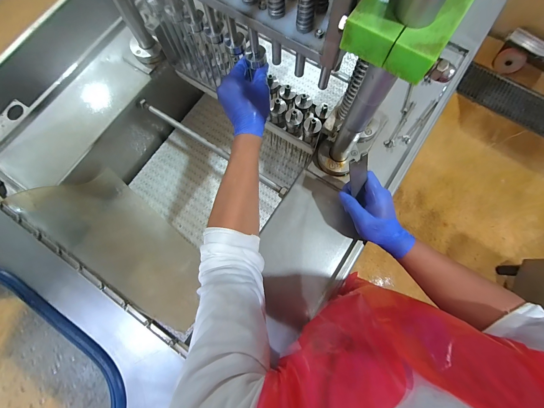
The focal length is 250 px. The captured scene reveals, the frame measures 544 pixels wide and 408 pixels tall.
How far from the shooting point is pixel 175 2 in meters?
0.436

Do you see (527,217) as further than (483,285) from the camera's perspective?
Yes

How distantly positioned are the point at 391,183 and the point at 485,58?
1908mm

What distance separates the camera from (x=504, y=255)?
1.462 m

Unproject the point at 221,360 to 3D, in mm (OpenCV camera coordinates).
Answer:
(-50, 153, 244)

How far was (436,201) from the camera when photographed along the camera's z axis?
1.528 meters

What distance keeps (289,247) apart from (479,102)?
6.468 ft

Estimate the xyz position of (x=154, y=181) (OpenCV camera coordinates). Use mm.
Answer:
(-327, -64, 700)

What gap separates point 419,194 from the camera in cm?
153.9

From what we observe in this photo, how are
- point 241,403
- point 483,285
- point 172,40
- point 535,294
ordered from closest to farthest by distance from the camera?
1. point 241,403
2. point 483,285
3. point 172,40
4. point 535,294

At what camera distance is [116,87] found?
59.0cm

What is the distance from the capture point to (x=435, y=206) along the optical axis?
1.523 metres

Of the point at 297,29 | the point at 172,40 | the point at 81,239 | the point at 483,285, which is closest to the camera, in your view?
the point at 297,29

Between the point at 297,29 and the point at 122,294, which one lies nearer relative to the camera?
the point at 297,29

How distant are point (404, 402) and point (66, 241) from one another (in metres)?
0.539

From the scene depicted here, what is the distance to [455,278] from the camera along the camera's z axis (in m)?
0.396

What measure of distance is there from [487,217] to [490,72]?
103.2cm

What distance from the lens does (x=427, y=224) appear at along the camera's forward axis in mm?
1498

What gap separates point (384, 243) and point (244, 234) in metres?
0.241

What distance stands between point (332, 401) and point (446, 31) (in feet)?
1.051

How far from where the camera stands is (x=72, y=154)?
57.2 centimetres

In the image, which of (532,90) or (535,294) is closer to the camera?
(535,294)

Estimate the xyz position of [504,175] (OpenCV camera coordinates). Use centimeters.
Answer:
(146.8, -17.8, 158.4)
